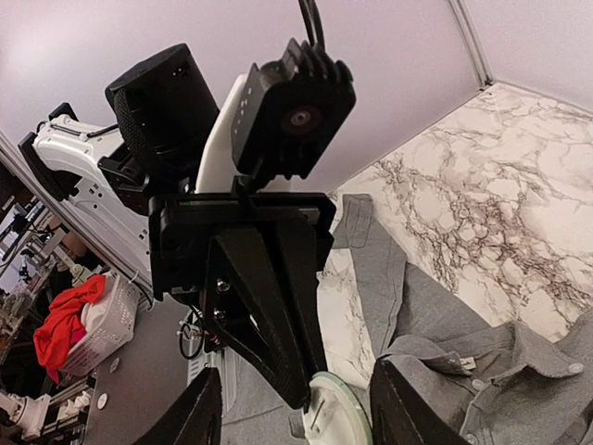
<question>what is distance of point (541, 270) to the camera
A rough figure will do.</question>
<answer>0.28 metres.</answer>
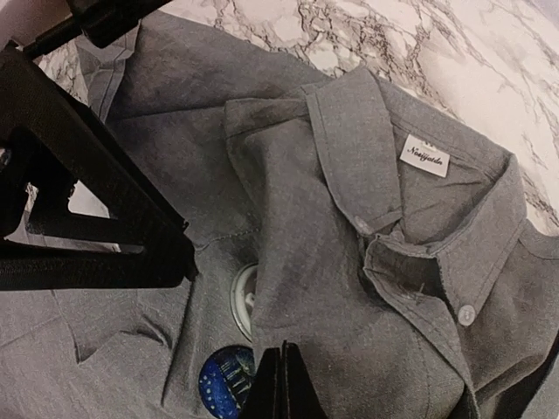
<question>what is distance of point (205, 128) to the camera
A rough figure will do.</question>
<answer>0.20 metres.</answer>
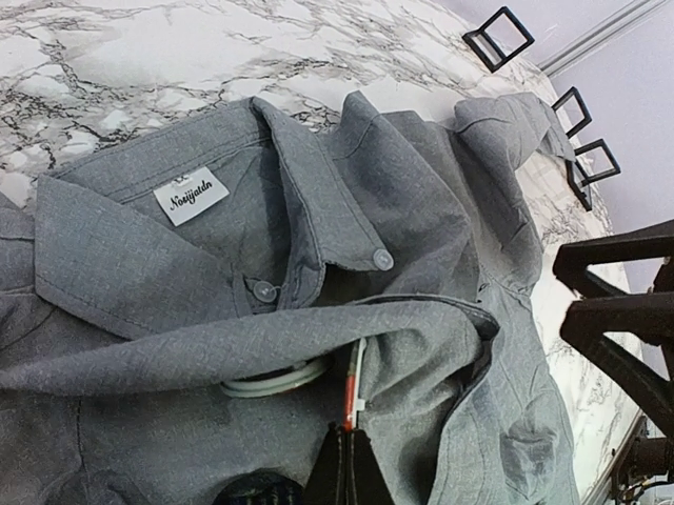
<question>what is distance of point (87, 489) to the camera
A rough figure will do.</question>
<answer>0.10 metres.</answer>
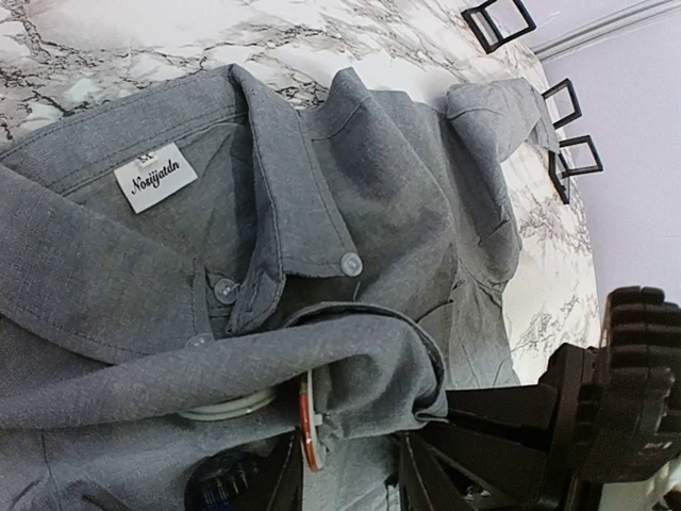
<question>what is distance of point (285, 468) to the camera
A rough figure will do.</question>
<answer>0.08 metres.</answer>
